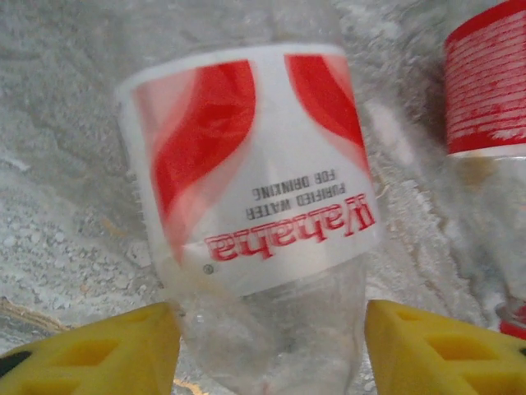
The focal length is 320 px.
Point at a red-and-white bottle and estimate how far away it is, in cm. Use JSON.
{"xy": [251, 164], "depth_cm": 6.5}
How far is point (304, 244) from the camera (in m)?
0.069
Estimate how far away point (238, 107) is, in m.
0.065
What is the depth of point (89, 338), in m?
0.070
